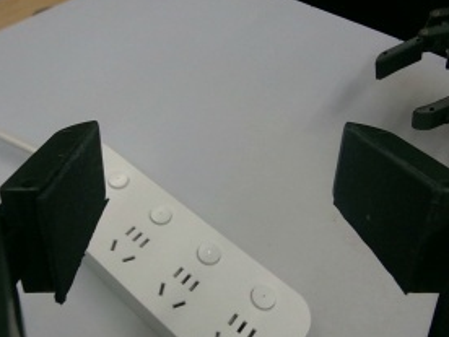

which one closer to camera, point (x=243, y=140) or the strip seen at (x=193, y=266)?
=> strip seen at (x=193, y=266)
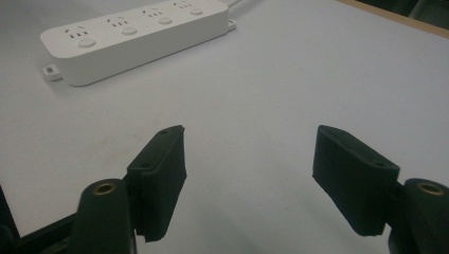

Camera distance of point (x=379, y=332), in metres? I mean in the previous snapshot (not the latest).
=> 0.245
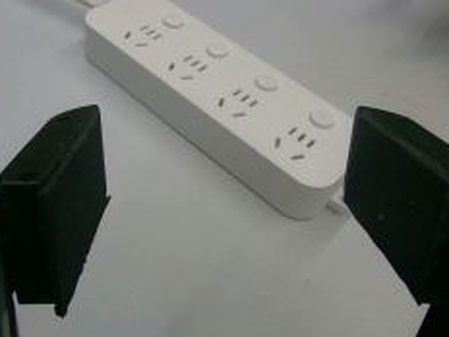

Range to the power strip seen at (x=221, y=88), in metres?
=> 0.259
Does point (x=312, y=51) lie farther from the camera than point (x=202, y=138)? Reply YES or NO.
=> YES
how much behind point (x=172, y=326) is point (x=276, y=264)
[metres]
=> 0.030
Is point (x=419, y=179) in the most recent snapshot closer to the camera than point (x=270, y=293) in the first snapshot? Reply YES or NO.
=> YES
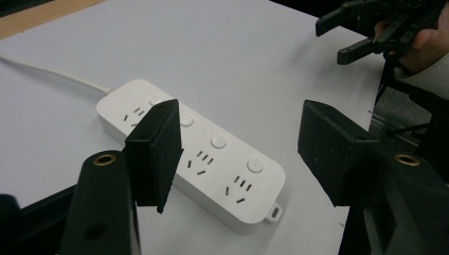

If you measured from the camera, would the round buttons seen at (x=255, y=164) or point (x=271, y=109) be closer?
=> round buttons seen at (x=255, y=164)
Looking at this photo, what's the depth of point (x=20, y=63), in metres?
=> 0.287
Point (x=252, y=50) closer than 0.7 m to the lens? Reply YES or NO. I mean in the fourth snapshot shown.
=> YES
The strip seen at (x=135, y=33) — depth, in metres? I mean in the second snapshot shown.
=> 0.232
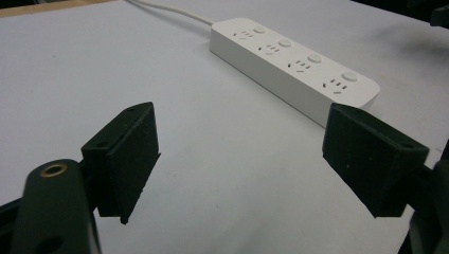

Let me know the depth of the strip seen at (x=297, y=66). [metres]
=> 0.239
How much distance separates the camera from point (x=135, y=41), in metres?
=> 0.311
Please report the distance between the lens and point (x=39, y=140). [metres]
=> 0.181
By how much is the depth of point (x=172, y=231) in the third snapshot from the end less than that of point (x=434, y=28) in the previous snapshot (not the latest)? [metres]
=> 0.057
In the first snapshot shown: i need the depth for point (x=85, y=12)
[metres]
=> 0.433
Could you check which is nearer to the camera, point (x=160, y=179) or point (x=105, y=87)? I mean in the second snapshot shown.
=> point (x=160, y=179)
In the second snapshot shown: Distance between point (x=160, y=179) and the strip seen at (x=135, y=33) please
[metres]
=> 0.209
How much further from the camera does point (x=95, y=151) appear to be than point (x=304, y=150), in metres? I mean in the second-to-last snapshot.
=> 0.138
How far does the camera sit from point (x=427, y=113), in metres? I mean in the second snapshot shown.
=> 0.217
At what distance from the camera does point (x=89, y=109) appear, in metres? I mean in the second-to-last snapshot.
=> 0.273
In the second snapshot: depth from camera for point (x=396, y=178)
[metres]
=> 0.068
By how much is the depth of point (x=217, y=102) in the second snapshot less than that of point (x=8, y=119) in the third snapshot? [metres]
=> 0.040
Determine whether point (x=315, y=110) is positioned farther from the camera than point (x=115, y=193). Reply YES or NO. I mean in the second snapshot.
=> YES
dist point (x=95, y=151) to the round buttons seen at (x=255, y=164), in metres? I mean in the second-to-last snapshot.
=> 0.166
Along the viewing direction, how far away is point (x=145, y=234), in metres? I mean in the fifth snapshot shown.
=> 0.138
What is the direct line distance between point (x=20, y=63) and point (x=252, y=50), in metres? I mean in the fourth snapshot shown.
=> 0.323
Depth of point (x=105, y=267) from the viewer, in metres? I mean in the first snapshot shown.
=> 0.213
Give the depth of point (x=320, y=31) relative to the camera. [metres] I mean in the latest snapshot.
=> 0.394
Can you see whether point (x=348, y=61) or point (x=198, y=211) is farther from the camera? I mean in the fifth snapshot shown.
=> point (x=348, y=61)
